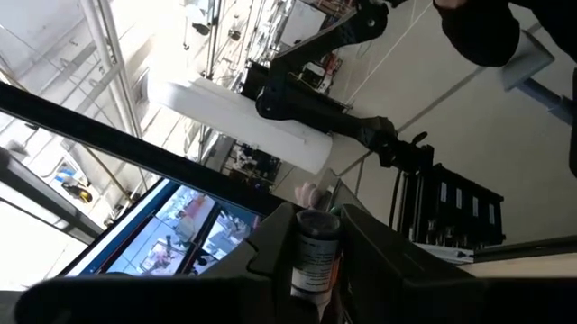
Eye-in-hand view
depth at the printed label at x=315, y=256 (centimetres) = 10
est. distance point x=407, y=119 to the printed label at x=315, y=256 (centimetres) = 294
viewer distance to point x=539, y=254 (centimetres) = 37
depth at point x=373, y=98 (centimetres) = 378
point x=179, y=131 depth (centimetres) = 439
